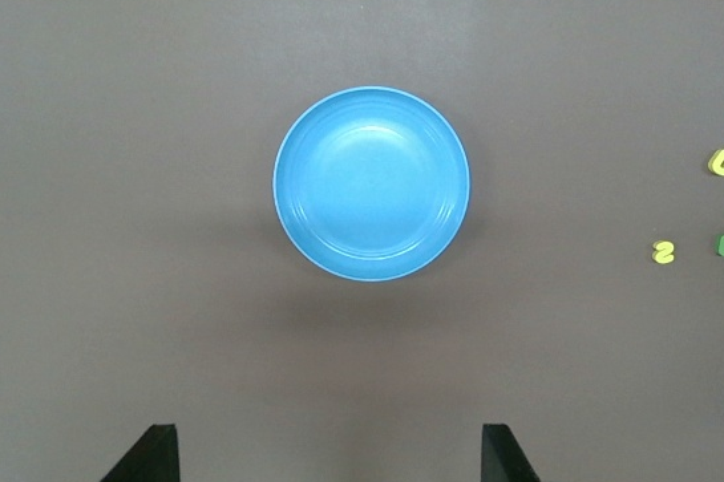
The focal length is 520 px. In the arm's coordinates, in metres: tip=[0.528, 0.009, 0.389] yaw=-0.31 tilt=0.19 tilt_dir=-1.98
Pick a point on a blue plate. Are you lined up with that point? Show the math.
Blue plate: pixel (372, 183)
Spot straight below the gripper: (360, 199)
Gap right in the image ≈ 0.013 m
Gap up in the image ≈ 0.016 m
Image right, in the arm's axes = (cos(yaw), sin(yaw)) = (cos(-0.31), sin(-0.31)) = (0.952, -0.305)
Image up, in the arm's axes = (-sin(yaw), cos(yaw)) = (0.305, 0.952)
Move = gap right · image right + gap up · image up = 0.013 · (0.952, -0.305) + 0.016 · (0.305, 0.952) = (0.017, 0.011) m
New position = tip + move = (0.528, 0.009) + (0.017, 0.011) = (0.545, 0.020) m
Length of the move = √(0.017² + 0.011²) = 0.02025 m
Lined up (within 0.02 m)? 0.02025 ≥ 0.02, so no
